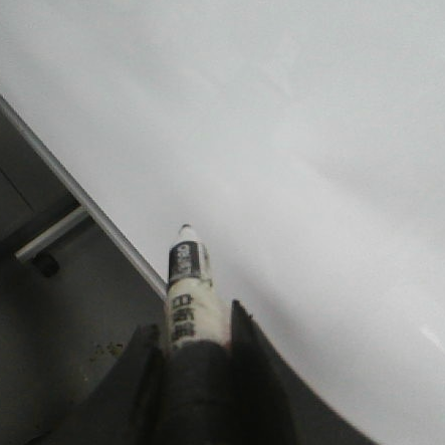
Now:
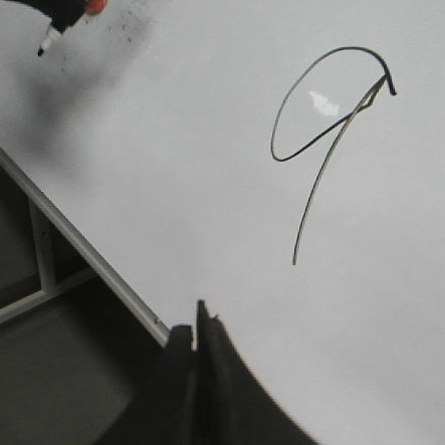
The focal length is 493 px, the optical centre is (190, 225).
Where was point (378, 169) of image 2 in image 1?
[418, 143]
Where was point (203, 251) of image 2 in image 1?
[210, 229]
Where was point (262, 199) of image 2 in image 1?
[268, 172]
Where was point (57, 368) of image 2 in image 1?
hidden
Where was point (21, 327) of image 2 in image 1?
[97, 225]
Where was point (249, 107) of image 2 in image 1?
[239, 41]
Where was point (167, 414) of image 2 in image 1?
on the gripper
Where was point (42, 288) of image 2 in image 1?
hidden
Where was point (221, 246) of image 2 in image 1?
[229, 225]
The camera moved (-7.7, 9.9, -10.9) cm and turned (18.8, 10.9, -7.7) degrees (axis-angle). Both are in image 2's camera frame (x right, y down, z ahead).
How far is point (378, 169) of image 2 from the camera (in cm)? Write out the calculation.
Match in image 1: (418, 143)
Lens distortion: small
With the camera's turn undone = (418, 143) rotated by (-18.8, -10.9, 7.7) degrees = (311, 330)
Parallax in y = 330 - 169 = 161 px
Pixels from centre = 330 - 225 = 105 px
Depth = (focal length × move down - pixels from centre × move ahead) / parallax = (493 × 9.9 - 105 × (-10.9)) / 161 = (4880.7 - (-1144.5)) / 161 = 6025.2 / 161 = 37.4 cm
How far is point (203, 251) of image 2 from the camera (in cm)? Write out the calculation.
Match in image 1: (210, 229)
Lens distortion: small
With the camera's turn undone = (210, 229) rotated by (-18.8, -10.9, 7.7) degrees = (101, 395)
Parallax in y = 395 - 251 = 144 px
Pixels from centre = 395 - 225 = 170 px
Depth = (focal length × move down - pixels from centre × move ahead) / parallax = (493 × 9.9 - 170 × (-10.9)) / 144 = (4880.7 - (-1853)) / 144 = 6733.7 / 144 = 46.8 cm
